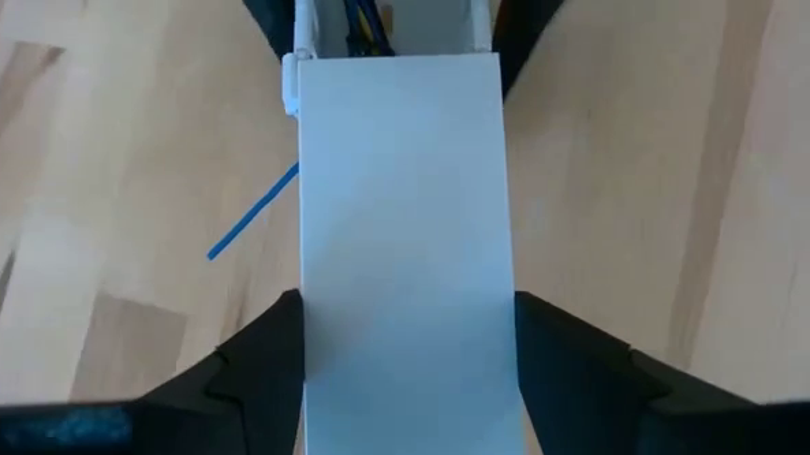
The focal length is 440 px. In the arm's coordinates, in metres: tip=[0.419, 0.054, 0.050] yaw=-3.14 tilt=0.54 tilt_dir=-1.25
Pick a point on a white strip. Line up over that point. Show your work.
White strip: at (414, 429)
Where the gripper would land: (411, 320)
Gap right in the picture ≈ 0.002 m
Gap up in the picture ≈ -0.022 m
Picture right, in the arm's axes = (cos(yaw), sin(yaw)) = (cos(-3.14), sin(-3.14)) = (-1.000, -0.002)
Picture up, in the arm's axes = (-sin(yaw), cos(yaw)) = (0.002, -1.000)
Move = gap right × picture right + gap up × picture up = 0.002 × (-1.000, -0.002) + (-0.022) × (0.002, -1.000) = (-0.002, 0.022) m
New position = tip + move = (0.419, 0.054) + (-0.002, 0.022) = (0.417, 0.076) m
Length of the move = √((-0.002)² + 0.022²) = 0.022 m
Lined up already (within 0.02 m)? 0.022 ≥ 0.02, so no
